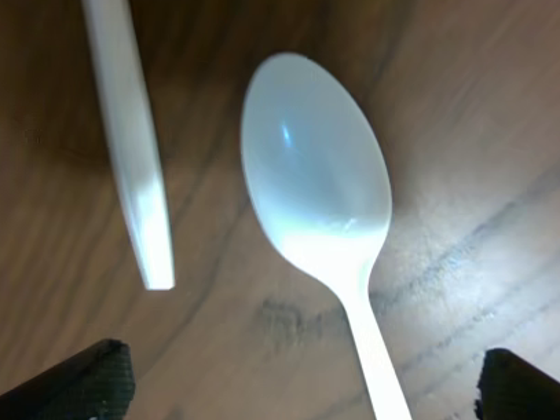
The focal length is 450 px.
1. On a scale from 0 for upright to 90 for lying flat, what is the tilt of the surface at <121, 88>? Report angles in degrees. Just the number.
87
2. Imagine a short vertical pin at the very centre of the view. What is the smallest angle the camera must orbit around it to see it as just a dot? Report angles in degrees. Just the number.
23
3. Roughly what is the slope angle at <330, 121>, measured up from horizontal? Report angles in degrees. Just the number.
4
